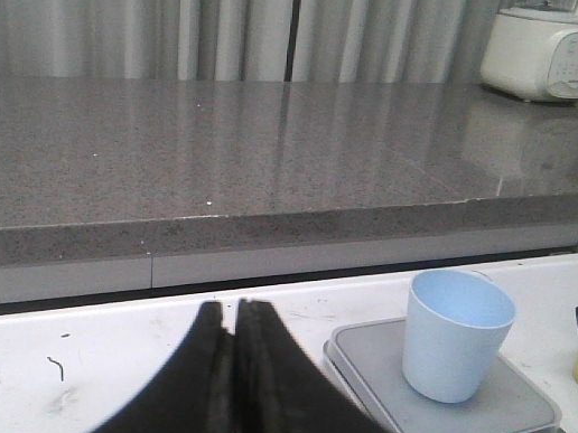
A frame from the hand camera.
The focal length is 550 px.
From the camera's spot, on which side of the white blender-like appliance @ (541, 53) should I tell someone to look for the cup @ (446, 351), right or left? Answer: left
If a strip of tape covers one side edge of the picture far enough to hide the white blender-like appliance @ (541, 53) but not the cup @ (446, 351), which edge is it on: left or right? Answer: right
